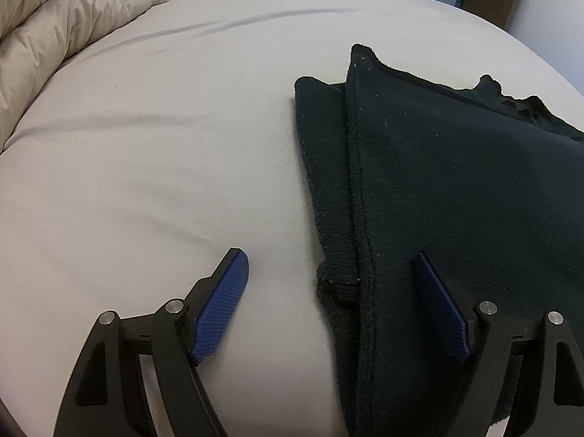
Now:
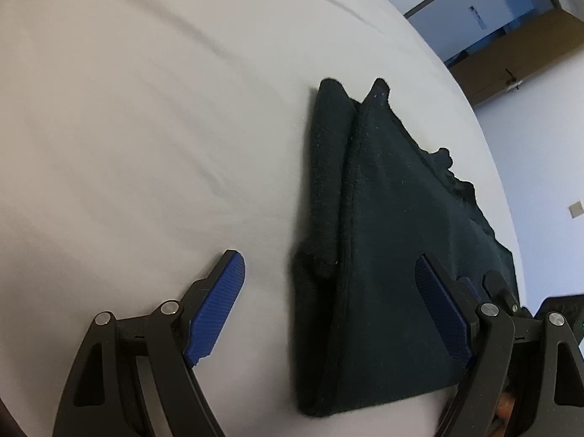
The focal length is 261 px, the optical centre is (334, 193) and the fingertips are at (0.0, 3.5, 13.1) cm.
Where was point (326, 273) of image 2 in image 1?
[349, 297]
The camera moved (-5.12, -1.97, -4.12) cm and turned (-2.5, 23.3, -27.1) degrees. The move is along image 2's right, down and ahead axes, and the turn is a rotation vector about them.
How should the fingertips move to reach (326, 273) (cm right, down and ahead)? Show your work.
In image 1: (349, 297)
Lens distortion: small
Without the rotation = (349, 297) rotated by (2.5, -23.3, 27.1) degrees = (191, 263)
Disparity in x = 191 - 326 = -135 px
Pixels from centre = 191 - 334 = -143 px
Depth = (focal length · move right - pixels from centre · move ahead) / disparity = (261 · (-5.12) - (-143) · (-4.12)) / (-135) = (-1336.32 - 589.16) / (-135) = -1925.48 / (-135) = 14.3 cm
Right of the camera ≈ -0.4 cm
Down from the camera ≈ 4.6 cm
From the fingertips = (right, down, depth) - fingertips = (-0.4, 4.6, 14.3) - (0.0, 3.5, 13.1) = (-0.4, 1.1, 1.2) cm
Between the fingers? maybe
